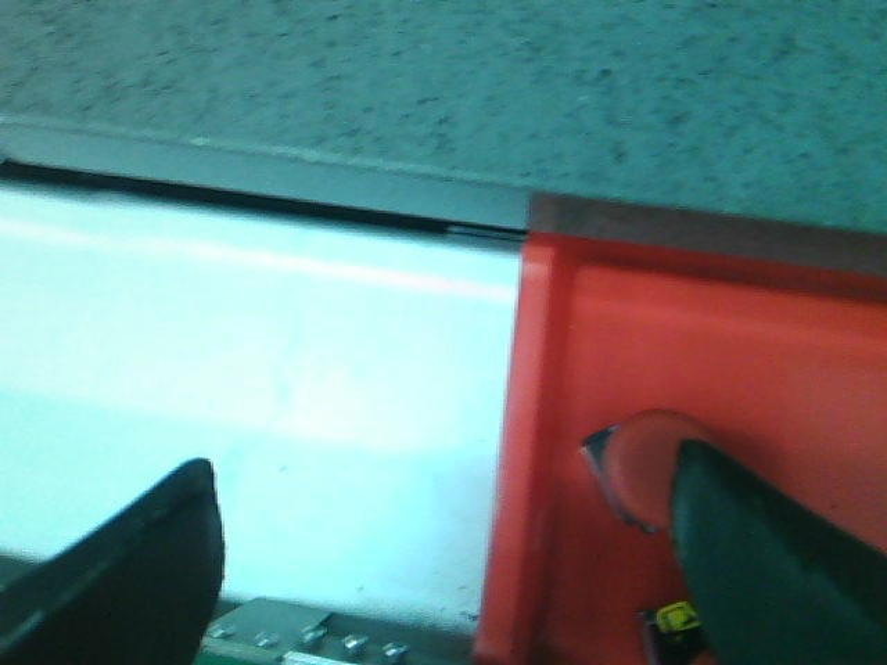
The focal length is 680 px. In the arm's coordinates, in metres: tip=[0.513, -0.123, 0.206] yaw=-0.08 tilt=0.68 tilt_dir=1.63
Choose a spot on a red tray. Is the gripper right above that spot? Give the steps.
Red tray: at (768, 352)
Going straight down, the gripper lands at: (494, 520)
Gap right in the picture ≈ 0.119 m
Gap up in the picture ≈ 0.065 m
Picture right, in the arm's axes = (cos(yaw), sin(yaw)) = (cos(-0.08), sin(-0.08)) = (0.997, -0.080)
Picture up, in the arm's axes = (-sin(yaw), cos(yaw)) = (0.080, 0.997)
Move = gap right × picture right + gap up × picture up = 0.119 × (0.997, -0.080) + 0.065 × (0.080, 0.997) = (0.124, 0.055) m
Goal = tip + move = (0.513, -0.123) + (0.124, 0.055) = (0.637, -0.068) m
Distance to move = √(0.124² + 0.055²) = 0.136 m
Lined up (within 0.02 m)? 0.136 ≥ 0.02, so no
